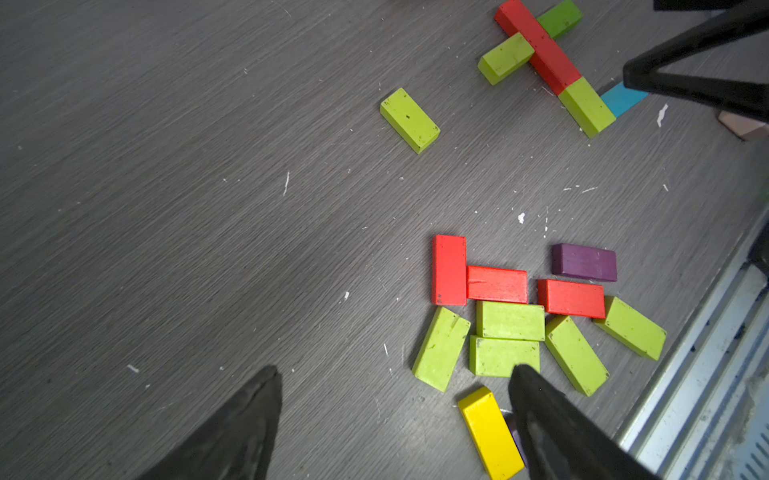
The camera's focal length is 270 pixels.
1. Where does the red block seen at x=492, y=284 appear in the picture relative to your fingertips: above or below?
above
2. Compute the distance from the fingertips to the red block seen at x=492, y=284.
roughly 17.7 cm
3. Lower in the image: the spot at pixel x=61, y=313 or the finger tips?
the finger tips
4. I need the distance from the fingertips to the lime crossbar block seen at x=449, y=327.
roughly 15.1 cm
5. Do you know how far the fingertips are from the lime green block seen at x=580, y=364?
roughly 23.1 cm
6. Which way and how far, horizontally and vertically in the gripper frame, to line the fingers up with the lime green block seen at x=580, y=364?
16.9 cm right, 12.1 cm down
